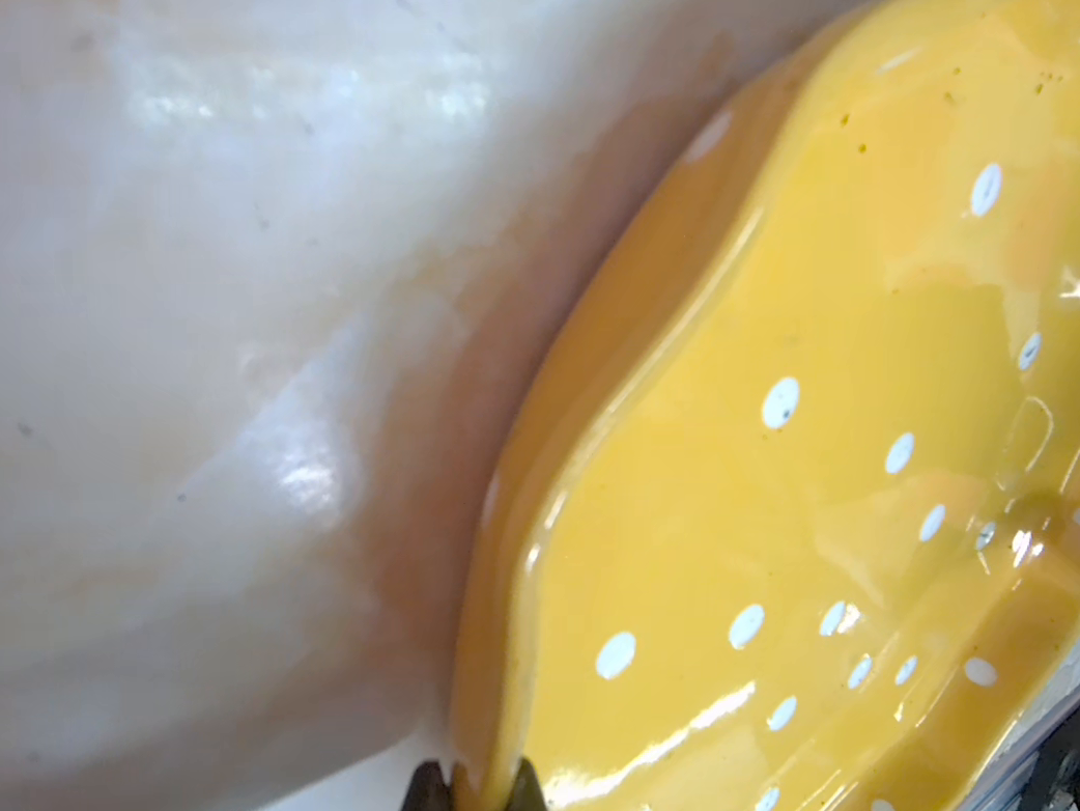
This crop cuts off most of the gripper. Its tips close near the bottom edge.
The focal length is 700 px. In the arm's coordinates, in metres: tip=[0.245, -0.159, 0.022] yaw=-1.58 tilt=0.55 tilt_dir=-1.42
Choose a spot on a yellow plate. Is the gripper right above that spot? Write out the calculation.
Yellow plate: pixel (861, 397)
Where the gripper would land: (415, 723)
Offset right in the picture ≈ 0.081 m
Offset up in the picture ≈ 0.038 m
Picture right, in the arm's axes = (cos(yaw), sin(yaw)) = (cos(-1.58), sin(-1.58)) = (-0.009, -1.000)
Picture up, in the arm's axes = (-sin(yaw), cos(yaw)) = (1.000, -0.009)
Move = offset right × picture right + offset up × picture up = 0.081 × (-0.009, -1.000) + 0.038 × (1.000, -0.009) = (0.037, -0.081) m
Target = tip + move = (0.245, -0.159) + (0.037, -0.081) = (0.282, -0.240) m
Length of the move = √(0.037² + (-0.081)²) = 0.089 m
Lined up (within 0.02 m)? 0.089 ≥ 0.02, so no
